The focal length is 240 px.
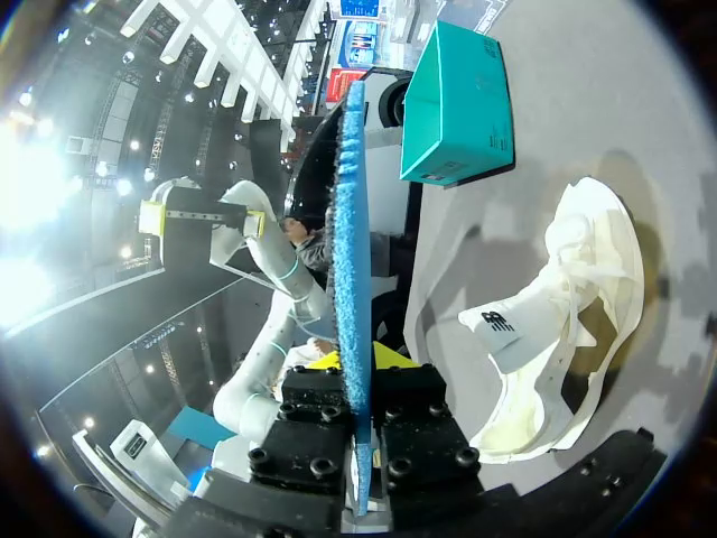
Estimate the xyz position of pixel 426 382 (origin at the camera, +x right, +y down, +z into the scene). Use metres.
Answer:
(0.022, 0.043, 0.072)

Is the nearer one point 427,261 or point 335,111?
point 427,261

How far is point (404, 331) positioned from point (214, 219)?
93.3 centimetres

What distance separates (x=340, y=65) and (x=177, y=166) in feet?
15.815

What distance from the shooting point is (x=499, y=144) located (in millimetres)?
312

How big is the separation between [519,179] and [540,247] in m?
0.122

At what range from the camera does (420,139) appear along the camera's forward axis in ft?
2.123

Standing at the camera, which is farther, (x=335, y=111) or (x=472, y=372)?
(x=335, y=111)

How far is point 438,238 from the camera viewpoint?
0.704 meters

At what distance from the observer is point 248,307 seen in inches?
219.26

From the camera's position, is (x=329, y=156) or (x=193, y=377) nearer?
(x=329, y=156)

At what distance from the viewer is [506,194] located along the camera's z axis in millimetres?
349

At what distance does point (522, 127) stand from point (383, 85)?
277.3cm

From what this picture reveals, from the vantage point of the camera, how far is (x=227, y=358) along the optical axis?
5445 millimetres

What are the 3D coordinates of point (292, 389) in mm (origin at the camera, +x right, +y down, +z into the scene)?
(-24, 45, 69)

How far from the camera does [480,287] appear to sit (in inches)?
16.94

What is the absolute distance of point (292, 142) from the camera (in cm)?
502.3

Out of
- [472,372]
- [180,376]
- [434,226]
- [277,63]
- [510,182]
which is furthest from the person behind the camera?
[277,63]

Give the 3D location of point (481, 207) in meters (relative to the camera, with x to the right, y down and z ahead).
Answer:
(0.246, -0.105, 0.446)

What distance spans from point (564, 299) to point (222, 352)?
6.951m

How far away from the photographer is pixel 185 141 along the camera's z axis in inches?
136.46

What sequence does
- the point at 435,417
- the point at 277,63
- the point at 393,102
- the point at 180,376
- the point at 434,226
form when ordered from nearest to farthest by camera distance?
the point at 435,417, the point at 434,226, the point at 393,102, the point at 180,376, the point at 277,63

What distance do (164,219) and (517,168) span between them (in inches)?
19.65
